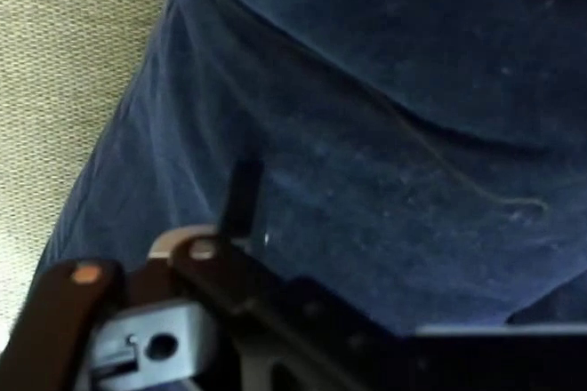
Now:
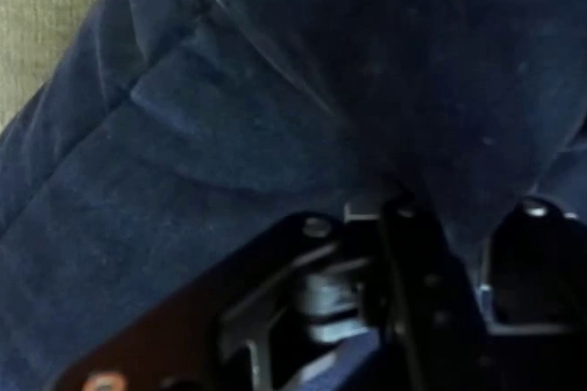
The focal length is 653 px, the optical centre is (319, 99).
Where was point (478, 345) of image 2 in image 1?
on the gripper
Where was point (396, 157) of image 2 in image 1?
moved
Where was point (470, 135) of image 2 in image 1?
moved
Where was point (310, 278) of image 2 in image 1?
on the gripper
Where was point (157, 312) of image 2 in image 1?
on the gripper
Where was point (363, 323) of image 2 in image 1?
on the gripper
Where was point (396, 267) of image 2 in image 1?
on the gripper
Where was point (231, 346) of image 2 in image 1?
on the gripper
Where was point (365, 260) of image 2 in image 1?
on the gripper
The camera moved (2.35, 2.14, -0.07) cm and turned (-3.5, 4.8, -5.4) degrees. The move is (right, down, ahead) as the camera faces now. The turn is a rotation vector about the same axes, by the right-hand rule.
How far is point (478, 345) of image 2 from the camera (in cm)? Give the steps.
Same point in image 1: it moves with the camera, so can't triangulate
Estimated depth ≈ 8.4 cm
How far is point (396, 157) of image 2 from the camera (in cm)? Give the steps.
Same point in image 1: it moved, so can't triangulate
Estimated depth ≈ 14.2 cm
